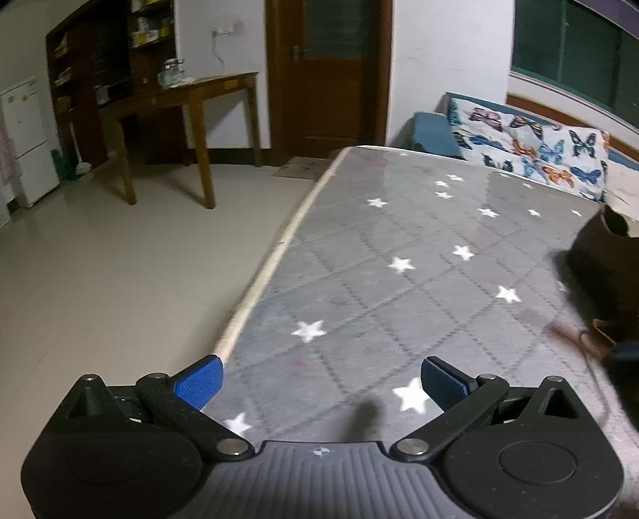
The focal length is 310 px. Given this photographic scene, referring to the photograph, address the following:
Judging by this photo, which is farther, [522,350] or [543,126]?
[543,126]

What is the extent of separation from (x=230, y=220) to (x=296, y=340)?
1.637 m

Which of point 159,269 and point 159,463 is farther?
point 159,269

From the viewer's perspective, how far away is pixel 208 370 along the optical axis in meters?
0.121

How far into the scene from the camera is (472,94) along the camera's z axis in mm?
1656

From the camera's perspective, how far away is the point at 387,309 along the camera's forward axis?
242 mm

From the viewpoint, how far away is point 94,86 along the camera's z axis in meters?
2.634

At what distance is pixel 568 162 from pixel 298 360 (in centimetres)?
209.9

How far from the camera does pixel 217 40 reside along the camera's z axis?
1.853 meters

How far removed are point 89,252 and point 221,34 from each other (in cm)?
183.3

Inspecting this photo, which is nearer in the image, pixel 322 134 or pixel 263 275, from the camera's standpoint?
pixel 263 275

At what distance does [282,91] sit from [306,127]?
0.389 m

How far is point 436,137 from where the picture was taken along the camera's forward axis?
4.143 ft

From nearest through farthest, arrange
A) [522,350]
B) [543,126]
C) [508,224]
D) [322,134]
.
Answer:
1. [522,350]
2. [508,224]
3. [543,126]
4. [322,134]

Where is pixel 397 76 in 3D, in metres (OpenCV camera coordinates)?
(0.512, -1.229, 1.751)

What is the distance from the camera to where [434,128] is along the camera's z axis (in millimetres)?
1353

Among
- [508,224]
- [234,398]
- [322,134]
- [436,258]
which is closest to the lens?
[234,398]

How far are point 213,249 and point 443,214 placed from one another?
1.352m

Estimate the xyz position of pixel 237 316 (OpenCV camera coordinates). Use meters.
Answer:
(-0.065, 0.045, 0.238)

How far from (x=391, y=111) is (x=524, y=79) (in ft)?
4.268

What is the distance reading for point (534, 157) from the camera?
1.476m

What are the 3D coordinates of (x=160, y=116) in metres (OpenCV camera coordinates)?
(-1.461, -1.353, 2.361)

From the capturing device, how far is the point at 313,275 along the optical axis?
10.93 inches
